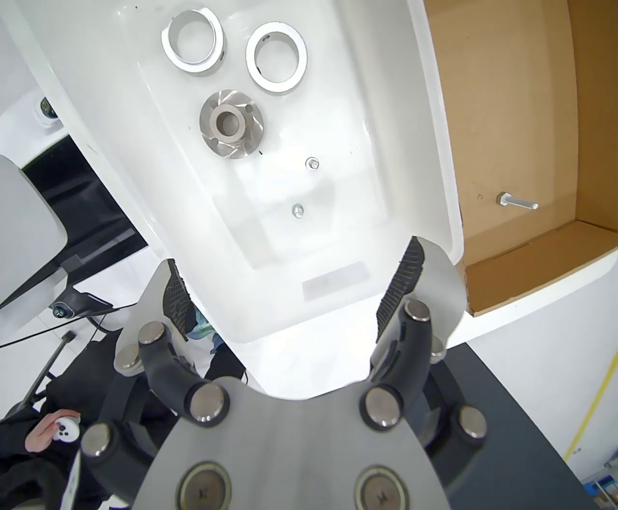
Could you estimate how much farther the small silvery nut seen at (312, 164) is from the camera than pixel (87, 81)? Measure in inches. Roughly is fine. 4 in
Could you estimate how much farther pixel (483, 388) is from the camera than pixel (170, 338)? Measure in inches. Roughly is fine. 26 in
Could you estimate how much farther pixel (74, 376) is from the camera than the round grey metal disc seen at (231, 124)? Measure in inches. Roughly is fine. 18 in
Can you tell if the long bolt seen at (516, 200) is closer to the camera than pixel (149, 162)? nope
Going by depth from the camera, is pixel (319, 117) the nearer one relative to pixel (409, 320)? nope
For the log: distance between the long bolt seen at (516, 200) and the small silvery nut seen at (312, 164)? Measure in inches. Roughly is fine. 9 in
